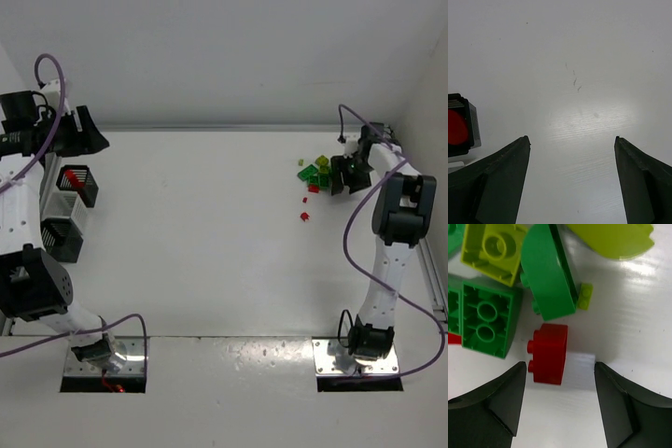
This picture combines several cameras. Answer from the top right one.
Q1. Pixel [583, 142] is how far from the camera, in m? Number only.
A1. 0.445

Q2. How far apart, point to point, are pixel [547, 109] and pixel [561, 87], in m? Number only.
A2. 0.056

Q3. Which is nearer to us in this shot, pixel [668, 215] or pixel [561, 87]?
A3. pixel [668, 215]

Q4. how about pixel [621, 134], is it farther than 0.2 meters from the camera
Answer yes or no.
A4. yes

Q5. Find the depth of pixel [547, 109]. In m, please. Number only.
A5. 0.438

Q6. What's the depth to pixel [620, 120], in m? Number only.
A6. 0.470

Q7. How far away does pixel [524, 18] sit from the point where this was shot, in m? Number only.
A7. 0.448

